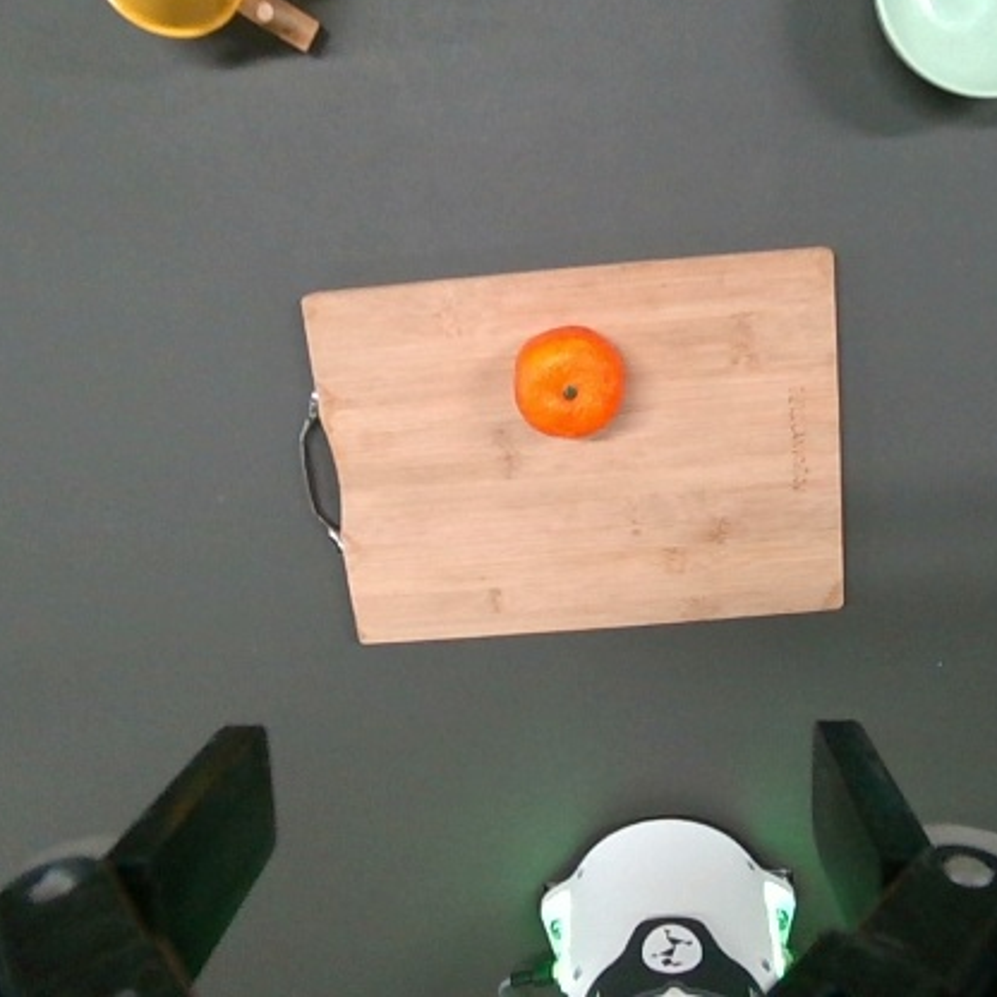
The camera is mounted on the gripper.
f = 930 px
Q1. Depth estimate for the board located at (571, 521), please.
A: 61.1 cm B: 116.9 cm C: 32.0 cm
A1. A

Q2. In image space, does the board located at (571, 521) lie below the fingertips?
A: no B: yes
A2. A

